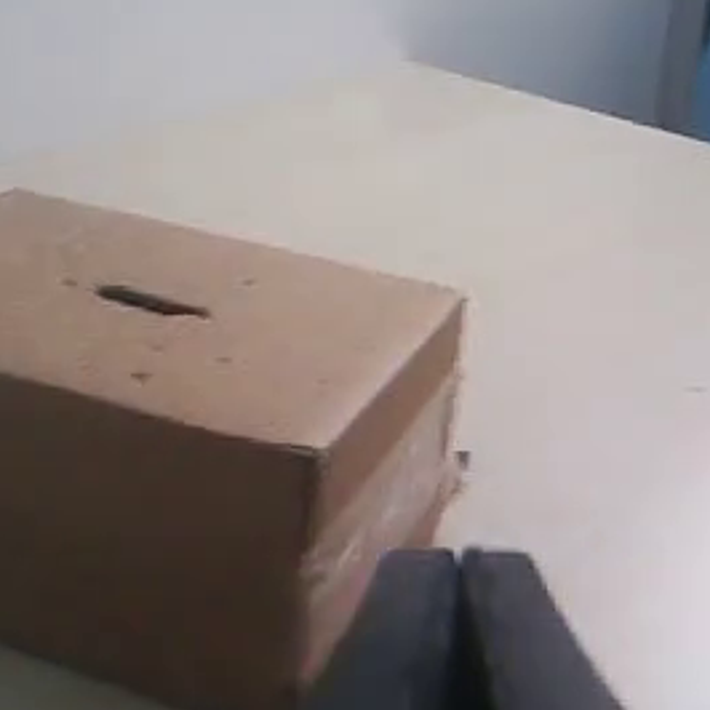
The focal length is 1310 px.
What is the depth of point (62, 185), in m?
0.80
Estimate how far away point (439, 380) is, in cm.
46.2
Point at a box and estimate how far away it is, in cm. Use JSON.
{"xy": [121, 447], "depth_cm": 37.7}
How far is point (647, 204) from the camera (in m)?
0.88
